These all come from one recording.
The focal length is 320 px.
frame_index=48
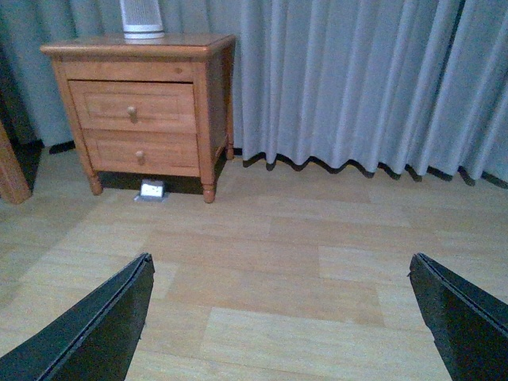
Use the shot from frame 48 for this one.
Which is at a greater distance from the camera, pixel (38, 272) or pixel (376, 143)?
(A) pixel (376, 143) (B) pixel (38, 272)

(A) pixel (376, 143)

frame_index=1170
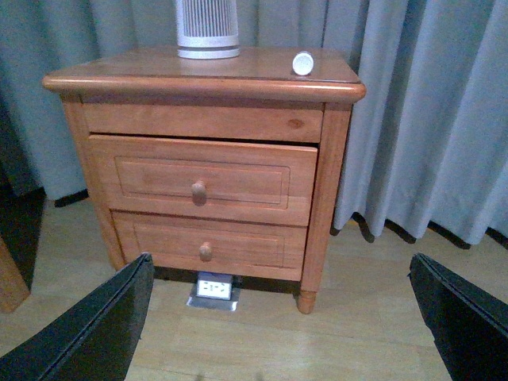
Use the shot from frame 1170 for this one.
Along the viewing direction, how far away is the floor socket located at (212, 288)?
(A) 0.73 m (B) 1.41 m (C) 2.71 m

(A) 0.73 m

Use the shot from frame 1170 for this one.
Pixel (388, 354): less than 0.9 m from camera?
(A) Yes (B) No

(A) Yes

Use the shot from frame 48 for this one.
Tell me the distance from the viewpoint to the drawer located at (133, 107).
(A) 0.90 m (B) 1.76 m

(A) 0.90 m

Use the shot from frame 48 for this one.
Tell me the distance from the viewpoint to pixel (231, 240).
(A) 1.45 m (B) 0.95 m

(B) 0.95 m

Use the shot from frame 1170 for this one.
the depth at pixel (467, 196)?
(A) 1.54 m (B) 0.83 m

(B) 0.83 m

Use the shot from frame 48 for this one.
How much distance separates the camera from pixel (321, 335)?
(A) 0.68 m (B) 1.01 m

(A) 0.68 m

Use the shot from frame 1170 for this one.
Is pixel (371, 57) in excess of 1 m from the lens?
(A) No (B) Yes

(A) No

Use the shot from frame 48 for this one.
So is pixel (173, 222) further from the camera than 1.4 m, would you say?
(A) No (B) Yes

(A) No

